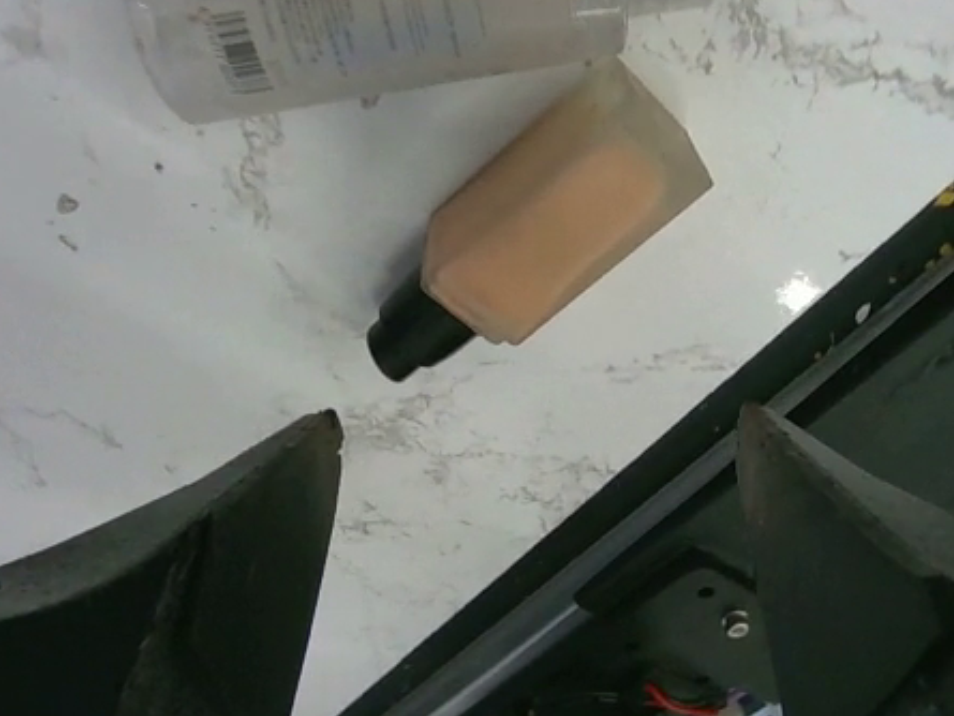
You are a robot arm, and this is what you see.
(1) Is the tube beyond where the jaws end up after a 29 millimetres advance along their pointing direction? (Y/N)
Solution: Y
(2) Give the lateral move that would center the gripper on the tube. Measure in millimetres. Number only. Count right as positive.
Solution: +4
